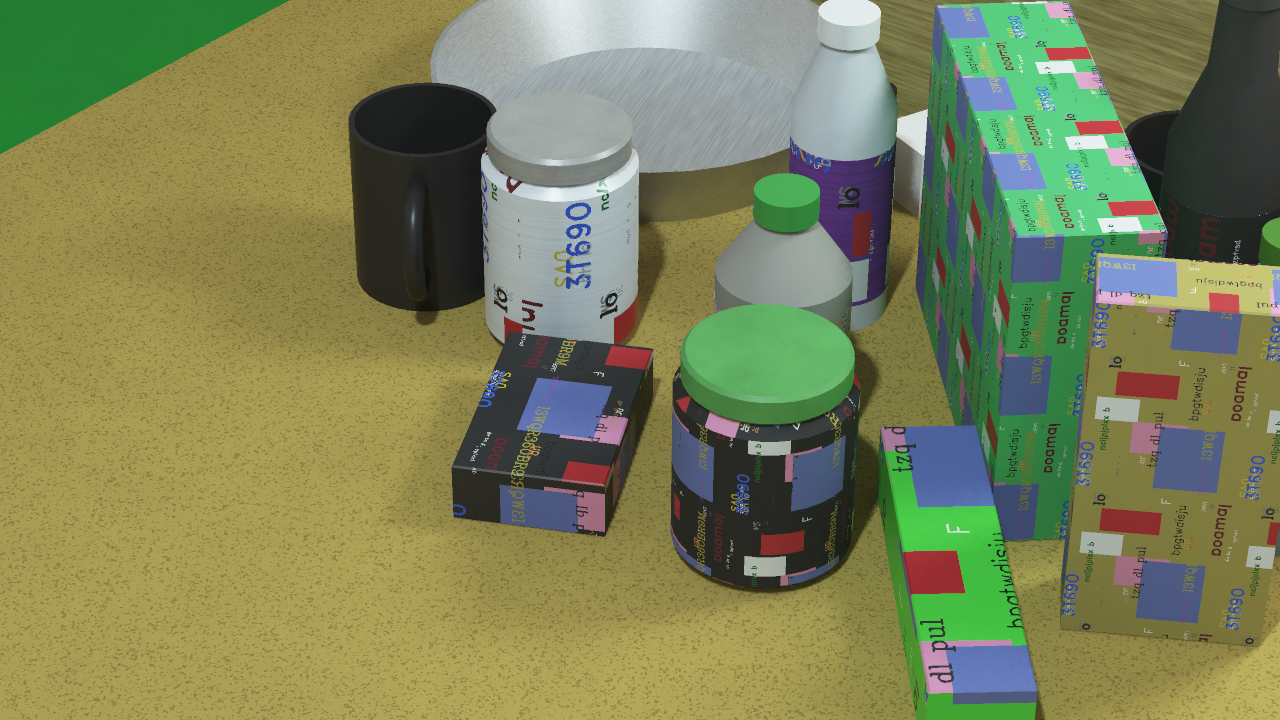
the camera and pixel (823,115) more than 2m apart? no
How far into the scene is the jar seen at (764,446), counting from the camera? 1.26m
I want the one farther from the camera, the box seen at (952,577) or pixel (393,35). pixel (393,35)
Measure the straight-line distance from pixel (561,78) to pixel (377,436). 0.36m
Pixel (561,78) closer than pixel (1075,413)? no
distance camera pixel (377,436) 1.41m
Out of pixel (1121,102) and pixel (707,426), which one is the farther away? pixel (1121,102)
